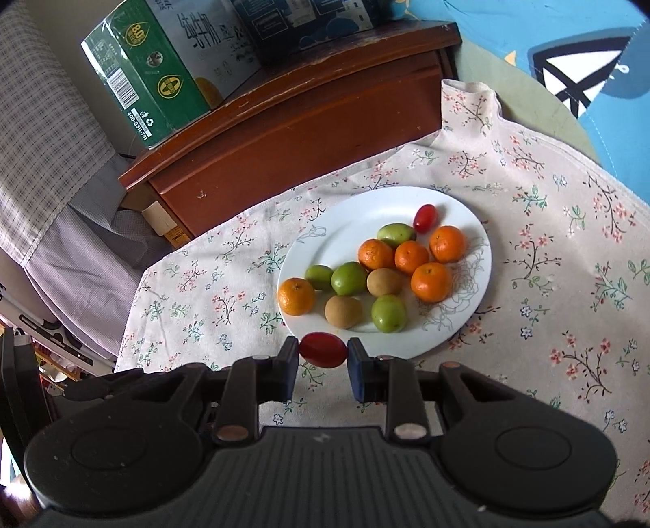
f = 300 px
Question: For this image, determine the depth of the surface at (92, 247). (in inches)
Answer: about 19.2 in

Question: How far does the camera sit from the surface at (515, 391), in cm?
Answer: about 6.5 cm

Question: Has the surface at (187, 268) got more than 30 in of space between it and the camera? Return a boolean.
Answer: false

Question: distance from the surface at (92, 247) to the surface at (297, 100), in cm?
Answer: about 49.4 cm

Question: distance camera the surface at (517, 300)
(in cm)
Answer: about 20.0 cm

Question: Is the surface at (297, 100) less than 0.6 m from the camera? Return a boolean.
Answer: true

